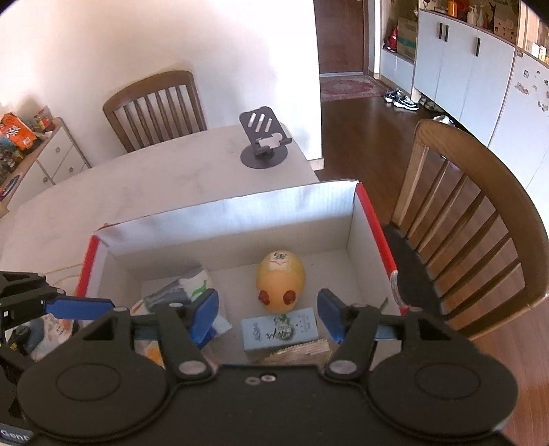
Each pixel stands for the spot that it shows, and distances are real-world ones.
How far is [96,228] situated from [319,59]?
2781mm

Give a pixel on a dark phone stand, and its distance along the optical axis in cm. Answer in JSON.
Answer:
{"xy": [264, 144], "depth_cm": 37.4}

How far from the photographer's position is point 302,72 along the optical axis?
1.003 m

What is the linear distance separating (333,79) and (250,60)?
1.850 m

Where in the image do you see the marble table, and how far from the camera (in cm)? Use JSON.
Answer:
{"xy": [154, 185], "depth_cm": 42.9}

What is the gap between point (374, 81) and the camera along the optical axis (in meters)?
2.270

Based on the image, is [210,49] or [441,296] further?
[210,49]

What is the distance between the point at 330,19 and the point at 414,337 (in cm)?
294.5

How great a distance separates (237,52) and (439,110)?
1.834 meters

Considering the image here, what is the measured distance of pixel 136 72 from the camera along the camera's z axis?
0.847m

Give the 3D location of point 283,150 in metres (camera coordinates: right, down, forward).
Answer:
(0.025, -0.148, 0.432)

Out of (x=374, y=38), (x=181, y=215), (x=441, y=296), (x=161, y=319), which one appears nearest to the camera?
(x=161, y=319)

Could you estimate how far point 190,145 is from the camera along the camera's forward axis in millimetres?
488

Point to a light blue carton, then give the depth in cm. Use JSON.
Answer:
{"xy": [280, 329], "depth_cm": 22.2}

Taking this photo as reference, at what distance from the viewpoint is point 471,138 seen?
360mm

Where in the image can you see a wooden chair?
(480, 220)

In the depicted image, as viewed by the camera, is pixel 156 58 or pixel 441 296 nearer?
pixel 441 296

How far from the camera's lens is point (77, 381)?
3.9 cm

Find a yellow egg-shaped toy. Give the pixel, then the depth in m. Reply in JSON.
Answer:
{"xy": [280, 285], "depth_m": 0.216}

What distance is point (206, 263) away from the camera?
29.2 centimetres

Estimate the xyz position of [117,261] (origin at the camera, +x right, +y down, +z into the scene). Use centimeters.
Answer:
(-18.0, 3.1, 26.2)

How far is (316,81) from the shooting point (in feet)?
3.450
